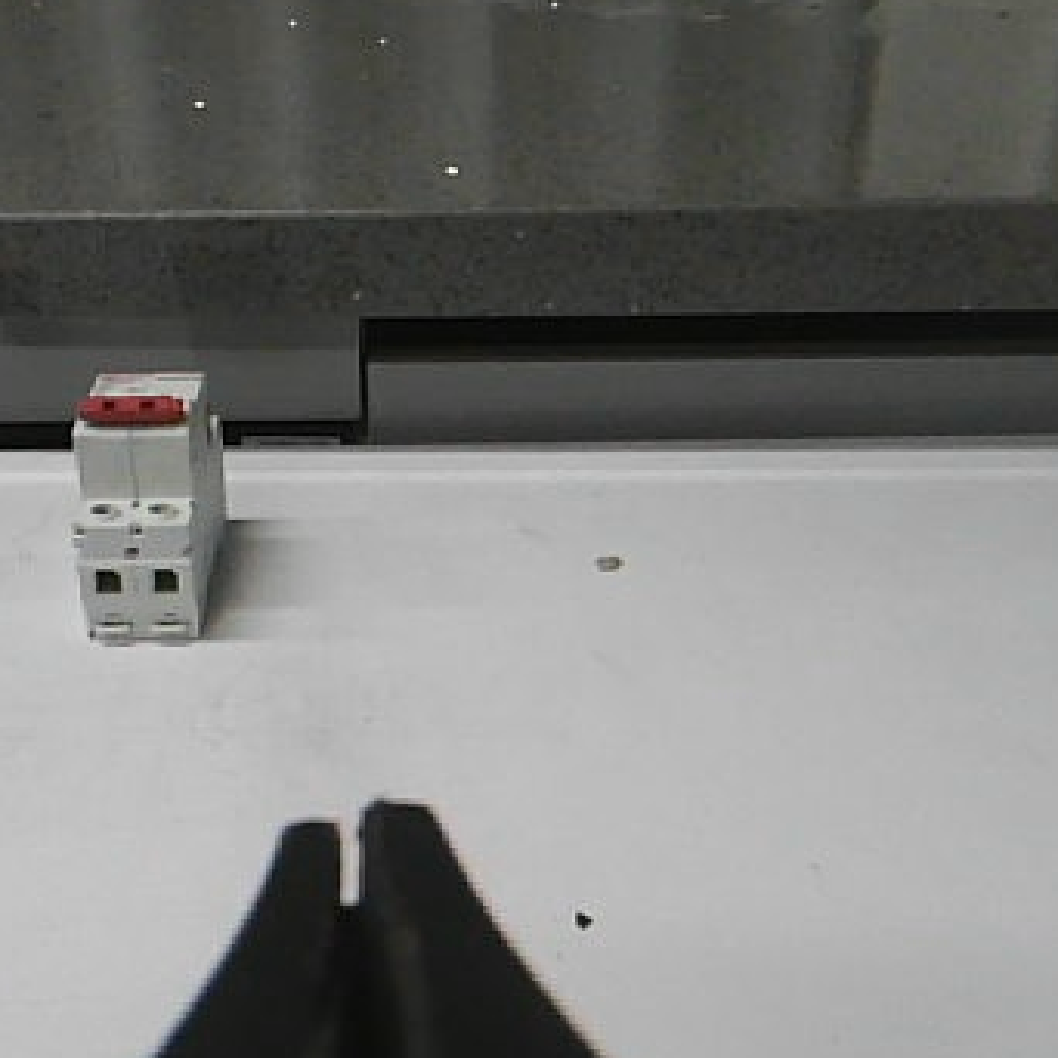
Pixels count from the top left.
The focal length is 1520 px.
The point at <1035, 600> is 0 in above the table.
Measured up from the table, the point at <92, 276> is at 3 in.
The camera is 10 in above the table.
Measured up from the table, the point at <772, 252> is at 3 in.
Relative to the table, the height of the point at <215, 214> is 4 in.
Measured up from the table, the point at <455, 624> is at 0 in.
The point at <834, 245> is 3 in above the table.
